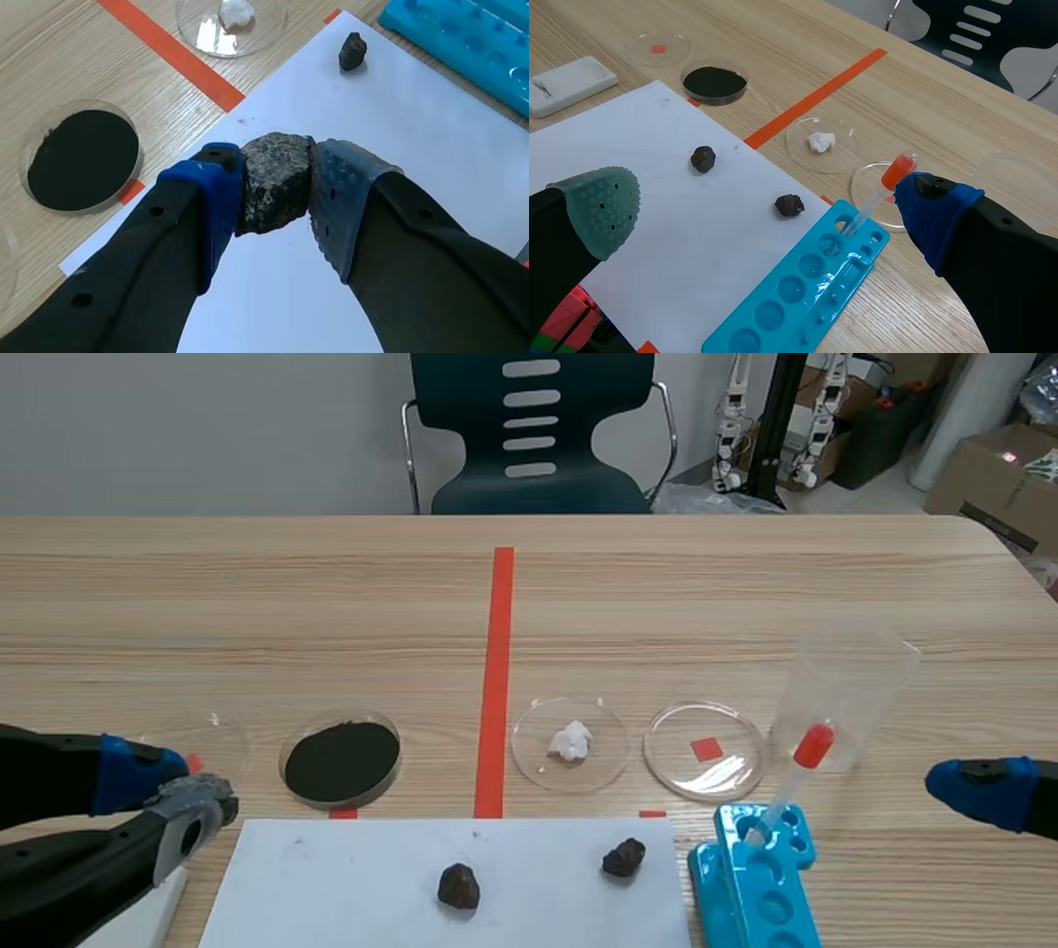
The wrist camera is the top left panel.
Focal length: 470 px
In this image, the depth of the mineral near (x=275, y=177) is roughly 5.4 inches.
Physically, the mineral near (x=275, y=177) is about 1.2 inches in length.
